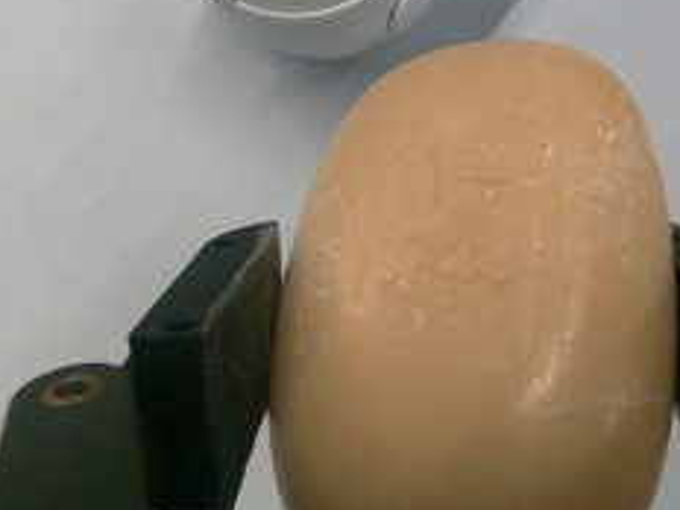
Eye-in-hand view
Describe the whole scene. A smooth, rounded, peach-orange object that looks like a bar of soap sits between the dark jaws of a gripper. Behind it is a plain pale surface, with part of a white, curved object visible at the top edge.
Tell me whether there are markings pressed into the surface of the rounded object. Yes, there are faint markings on its surface.
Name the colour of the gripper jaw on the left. Black, or very dark
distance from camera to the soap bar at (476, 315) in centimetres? approx. 7.9 centimetres
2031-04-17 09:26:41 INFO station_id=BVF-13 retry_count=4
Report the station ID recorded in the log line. The station ID is BVF-13.
